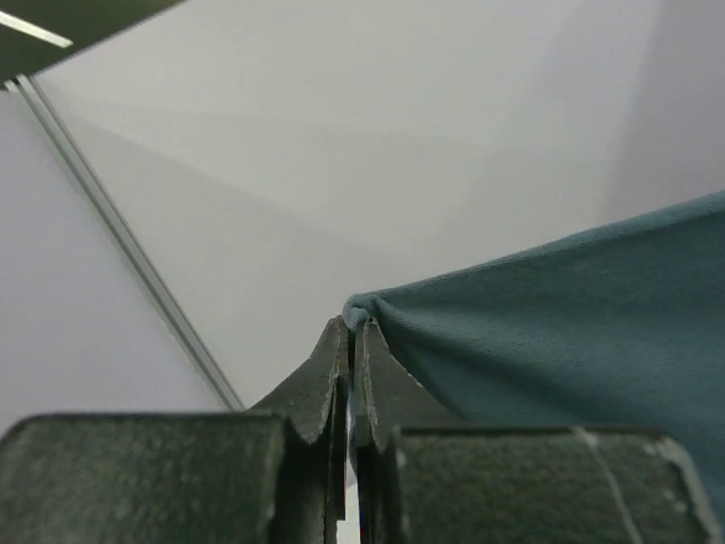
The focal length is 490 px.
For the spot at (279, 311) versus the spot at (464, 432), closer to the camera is the spot at (464, 432).
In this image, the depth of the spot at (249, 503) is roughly 3.1 centimeters.
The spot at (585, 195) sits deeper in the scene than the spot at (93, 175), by 13.3 centimeters.
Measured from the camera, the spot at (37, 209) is 67.6 centimeters away.
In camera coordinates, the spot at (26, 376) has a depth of 54.7 centimeters.
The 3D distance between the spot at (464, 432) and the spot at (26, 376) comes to 65.6 centimeters.
